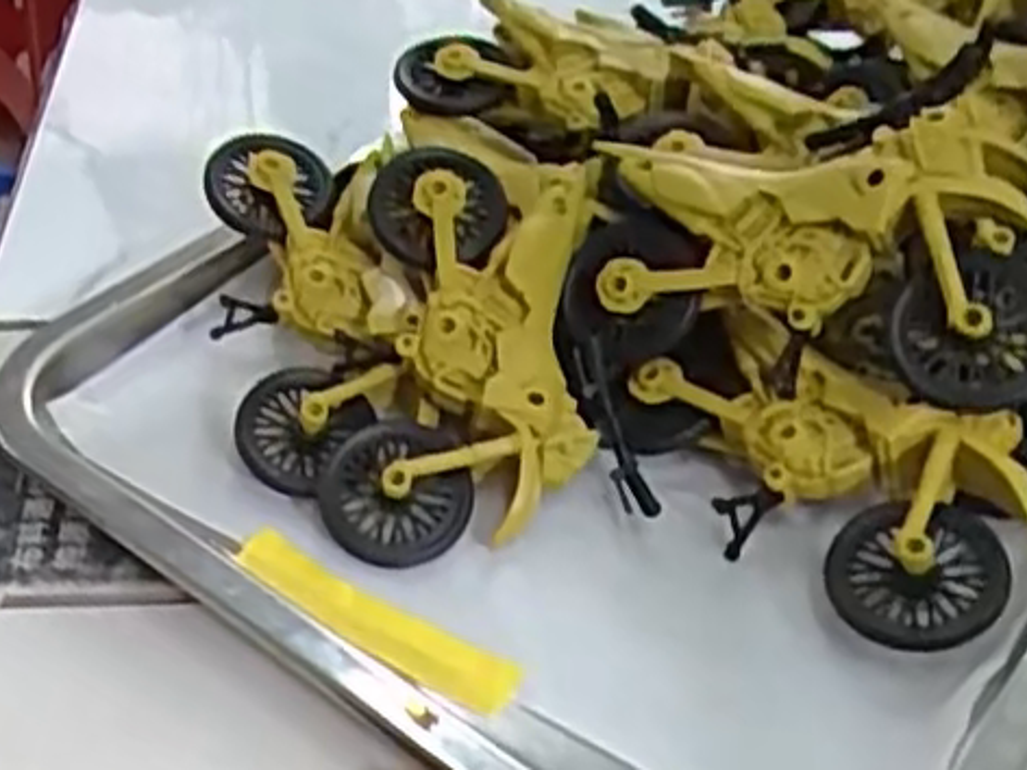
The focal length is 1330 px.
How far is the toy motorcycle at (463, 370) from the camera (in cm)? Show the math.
Edges: (431, 165), (428, 561)
Actual size ≈ 10.4 cm
Size in the image = √((431 − 428)² + (561 − 165)²) = 396 px
Distance = focal length × actual size ÷ size in the image = 1330 × 10.4 ÷ 396 = 34.9 cm
